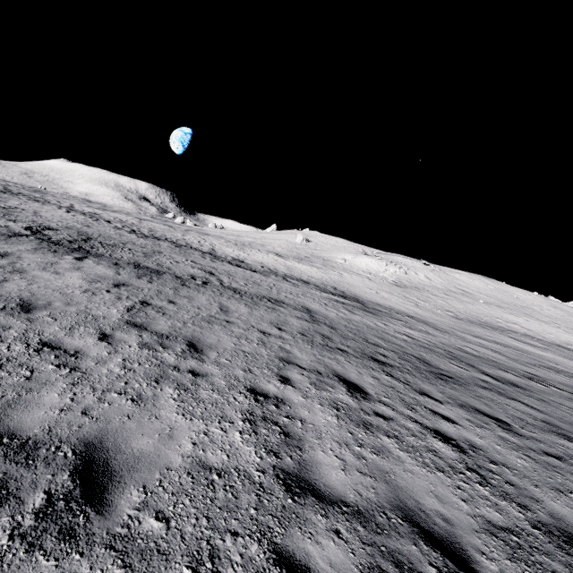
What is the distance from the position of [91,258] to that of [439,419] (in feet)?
51.4

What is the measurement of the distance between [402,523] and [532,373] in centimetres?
1648

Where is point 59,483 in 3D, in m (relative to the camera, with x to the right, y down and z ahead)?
(-2.36, 2.04, 2.98)

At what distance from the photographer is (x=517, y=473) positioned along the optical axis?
546cm

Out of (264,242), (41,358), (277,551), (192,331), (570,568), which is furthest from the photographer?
(264,242)

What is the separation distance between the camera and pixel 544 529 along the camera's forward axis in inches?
165

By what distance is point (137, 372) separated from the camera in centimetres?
540

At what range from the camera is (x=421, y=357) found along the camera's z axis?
12.3m

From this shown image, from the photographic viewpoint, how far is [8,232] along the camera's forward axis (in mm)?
14734

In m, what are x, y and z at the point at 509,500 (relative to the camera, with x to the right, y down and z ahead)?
(3.62, 3.46, 4.64)

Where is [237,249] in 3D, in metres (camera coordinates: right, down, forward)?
(-7.63, -5.81, 44.81)

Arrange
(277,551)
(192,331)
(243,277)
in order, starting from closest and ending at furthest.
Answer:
(277,551) → (192,331) → (243,277)

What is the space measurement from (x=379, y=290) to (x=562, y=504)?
3360 cm

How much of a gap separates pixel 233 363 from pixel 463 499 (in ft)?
16.1

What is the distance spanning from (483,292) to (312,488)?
194 feet

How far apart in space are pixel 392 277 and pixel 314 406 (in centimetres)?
4435

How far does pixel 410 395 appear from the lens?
25.8 ft

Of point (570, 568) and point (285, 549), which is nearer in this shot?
point (285, 549)

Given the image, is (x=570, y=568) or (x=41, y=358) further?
(x=41, y=358)

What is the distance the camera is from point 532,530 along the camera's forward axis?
4.11 meters

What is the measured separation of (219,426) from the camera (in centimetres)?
453

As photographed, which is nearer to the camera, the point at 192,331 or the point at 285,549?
the point at 285,549

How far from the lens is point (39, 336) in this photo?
5.75 metres
